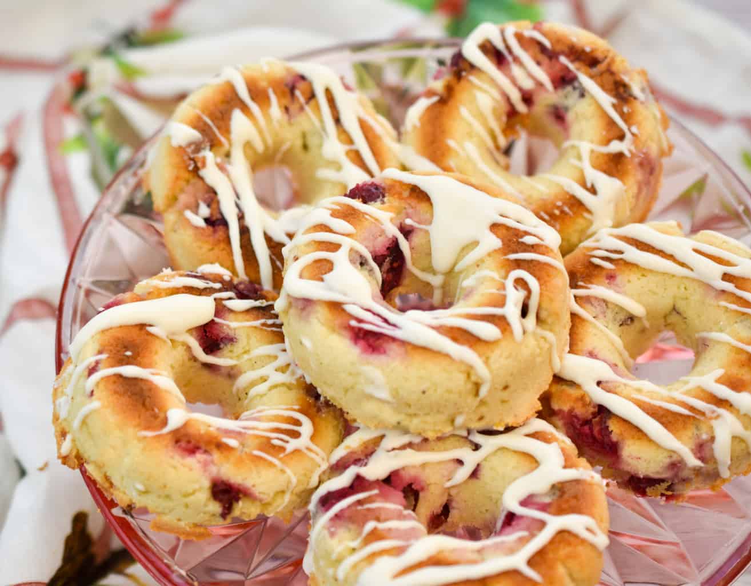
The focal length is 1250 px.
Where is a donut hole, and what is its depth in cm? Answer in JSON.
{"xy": [664, 360], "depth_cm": 35.6}
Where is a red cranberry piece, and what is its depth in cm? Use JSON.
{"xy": [390, 266], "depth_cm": 31.2}
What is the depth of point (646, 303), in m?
0.326
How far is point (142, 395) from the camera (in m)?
0.291
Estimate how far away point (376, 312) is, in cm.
28.9
